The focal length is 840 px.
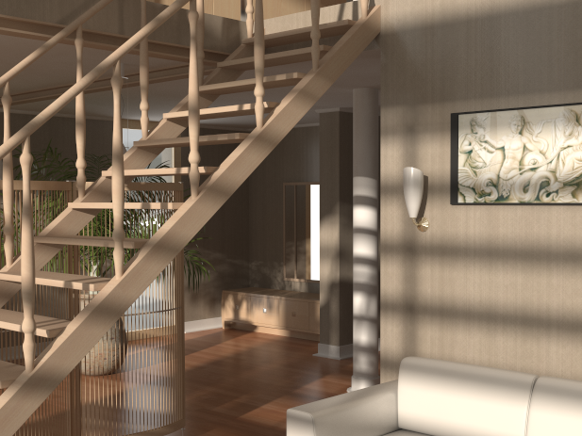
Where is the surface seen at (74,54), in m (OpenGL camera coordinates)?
(-1.39, 1.06, -5.42)

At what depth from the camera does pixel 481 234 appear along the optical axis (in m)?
4.37

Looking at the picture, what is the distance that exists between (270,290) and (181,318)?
463cm

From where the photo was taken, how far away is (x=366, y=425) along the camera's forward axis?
3972mm

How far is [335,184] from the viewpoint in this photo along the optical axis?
8.01m

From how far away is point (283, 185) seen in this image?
391 inches

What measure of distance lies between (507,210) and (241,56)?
6.55ft

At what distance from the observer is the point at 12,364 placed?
3519mm

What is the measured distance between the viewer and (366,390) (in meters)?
4.17

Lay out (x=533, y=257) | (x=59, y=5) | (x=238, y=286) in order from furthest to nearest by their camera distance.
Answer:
(x=238, y=286)
(x=59, y=5)
(x=533, y=257)

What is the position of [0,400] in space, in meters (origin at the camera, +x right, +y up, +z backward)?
(-1.10, -0.69, -3.17)

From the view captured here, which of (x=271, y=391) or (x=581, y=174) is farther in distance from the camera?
(x=271, y=391)

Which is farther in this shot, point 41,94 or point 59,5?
point 41,94

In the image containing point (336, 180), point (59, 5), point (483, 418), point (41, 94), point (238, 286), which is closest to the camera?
point (483, 418)

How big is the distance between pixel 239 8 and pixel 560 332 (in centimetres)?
397

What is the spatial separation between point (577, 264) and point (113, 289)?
7.18 feet

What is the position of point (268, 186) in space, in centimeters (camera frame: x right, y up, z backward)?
(-27, 38, -1013)

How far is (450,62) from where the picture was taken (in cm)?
449

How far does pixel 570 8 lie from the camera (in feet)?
13.2

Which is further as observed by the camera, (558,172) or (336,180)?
(336,180)

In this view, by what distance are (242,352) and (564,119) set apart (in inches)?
198

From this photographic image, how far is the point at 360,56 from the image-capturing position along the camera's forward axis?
5057mm

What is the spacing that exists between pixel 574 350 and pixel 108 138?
6023 millimetres
